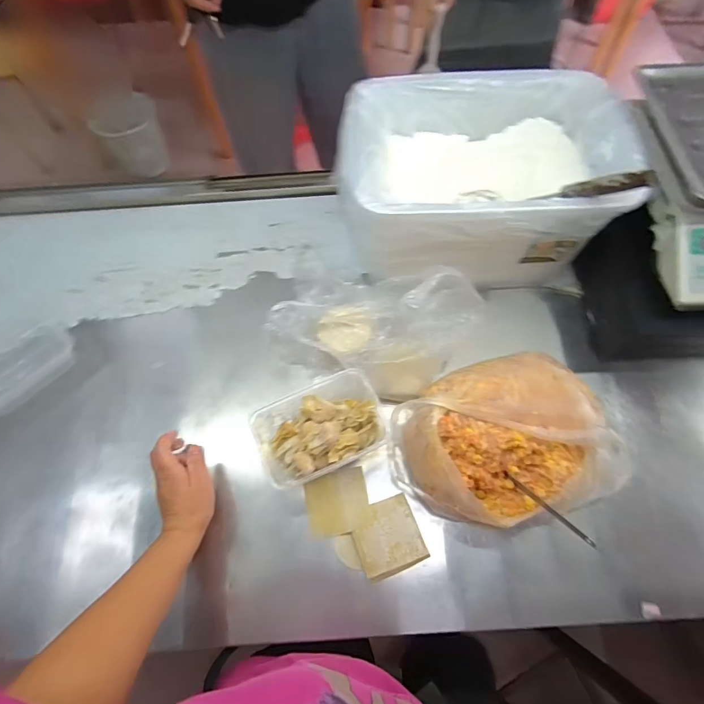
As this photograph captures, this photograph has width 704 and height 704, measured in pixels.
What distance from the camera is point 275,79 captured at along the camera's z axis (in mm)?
1138

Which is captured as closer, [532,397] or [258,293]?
[532,397]

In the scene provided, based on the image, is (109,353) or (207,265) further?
(207,265)

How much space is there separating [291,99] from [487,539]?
4.026ft

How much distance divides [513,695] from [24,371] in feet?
3.96

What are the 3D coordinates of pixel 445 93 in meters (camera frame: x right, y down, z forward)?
(0.134, -0.371, 0.601)

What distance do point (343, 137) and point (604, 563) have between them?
2.097 feet

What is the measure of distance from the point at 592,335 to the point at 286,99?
1045 mm

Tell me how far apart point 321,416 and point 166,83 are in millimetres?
2377

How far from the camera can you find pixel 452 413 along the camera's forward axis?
1.642 feet

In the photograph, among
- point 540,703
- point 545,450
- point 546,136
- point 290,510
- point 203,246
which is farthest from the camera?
point 540,703

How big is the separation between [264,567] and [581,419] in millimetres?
437

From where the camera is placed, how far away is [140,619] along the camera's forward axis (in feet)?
1.17

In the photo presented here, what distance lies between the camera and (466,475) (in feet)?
1.59

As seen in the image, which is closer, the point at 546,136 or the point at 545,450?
the point at 545,450

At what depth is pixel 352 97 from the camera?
55.6 cm

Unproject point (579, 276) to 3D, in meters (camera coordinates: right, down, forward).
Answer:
(0.364, -0.120, 0.657)

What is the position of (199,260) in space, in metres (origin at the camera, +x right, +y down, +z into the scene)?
(-0.262, -0.156, 0.698)

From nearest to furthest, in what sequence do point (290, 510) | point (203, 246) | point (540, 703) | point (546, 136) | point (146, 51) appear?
point (290, 510) < point (546, 136) < point (203, 246) < point (540, 703) < point (146, 51)

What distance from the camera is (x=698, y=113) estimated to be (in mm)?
571

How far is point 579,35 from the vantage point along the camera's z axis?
2.18 meters

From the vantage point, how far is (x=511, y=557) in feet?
1.71

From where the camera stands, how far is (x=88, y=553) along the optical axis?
1.691 feet
